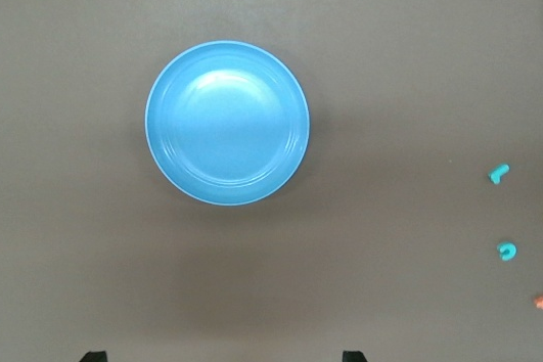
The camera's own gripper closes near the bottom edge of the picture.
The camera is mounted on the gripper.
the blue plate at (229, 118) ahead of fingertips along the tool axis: 34.3 centimetres
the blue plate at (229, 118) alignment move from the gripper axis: left 1.8 centimetres, up 14.7 centimetres
